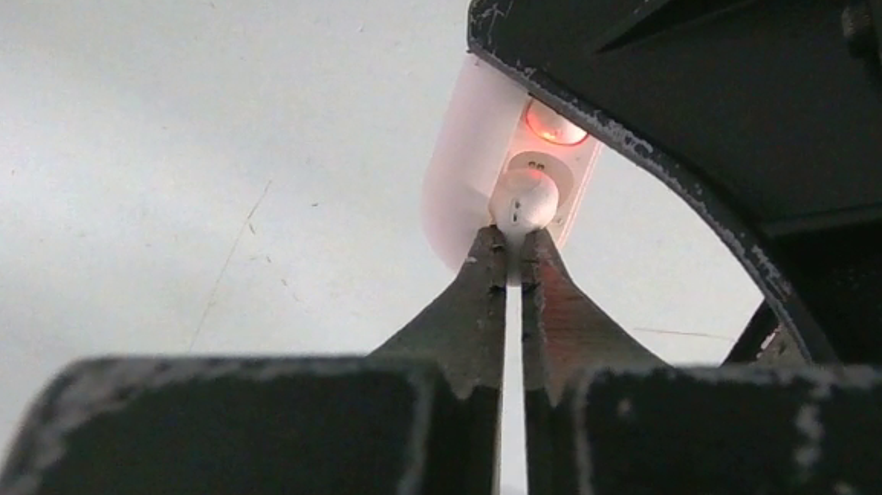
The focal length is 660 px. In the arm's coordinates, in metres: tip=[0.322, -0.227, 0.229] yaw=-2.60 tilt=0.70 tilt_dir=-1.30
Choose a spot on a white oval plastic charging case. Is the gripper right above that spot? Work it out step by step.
White oval plastic charging case: pixel (499, 138)
Spot straight below the gripper: (431, 116)
Gap right in the picture ≈ -0.005 m, ignoring height (the point only appears right of the landing spot because of the viewpoint)
Gap up in the picture ≈ 0.024 m, ignoring height (the point only appears below the landing spot because of the viewpoint)
Picture right, in the arm's axes = (cos(yaw), sin(yaw)) = (cos(-2.60), sin(-2.60)) = (-0.857, -0.516)
Picture up, in the arm's axes = (-sin(yaw), cos(yaw)) = (0.516, -0.857)
Move = gap right × picture right + gap up × picture up = -0.005 × (-0.857, -0.516) + 0.024 × (0.516, -0.857) = (0.017, -0.018) m
Target = tip + move = (0.322, -0.227) + (0.017, -0.018) = (0.339, -0.245) m
Length of the move = √(0.017² + (-0.018)²) = 0.025 m
Lined up (within 0.02 m)? 0.025 ≥ 0.02, so no
